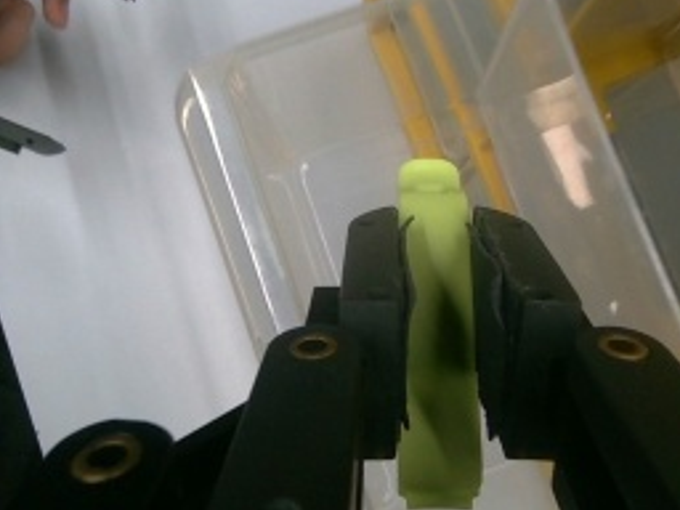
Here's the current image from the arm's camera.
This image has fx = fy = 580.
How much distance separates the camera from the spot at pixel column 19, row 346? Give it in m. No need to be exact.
Depth: 0.40m.
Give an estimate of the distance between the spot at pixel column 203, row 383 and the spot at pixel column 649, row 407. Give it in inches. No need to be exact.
~15in
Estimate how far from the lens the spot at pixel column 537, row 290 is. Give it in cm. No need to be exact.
Looks like 8cm.
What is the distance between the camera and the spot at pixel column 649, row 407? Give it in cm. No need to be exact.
Depth: 6cm.
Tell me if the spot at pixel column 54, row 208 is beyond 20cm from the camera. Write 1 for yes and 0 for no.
1
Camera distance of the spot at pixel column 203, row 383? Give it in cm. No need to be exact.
About 40cm from the camera.
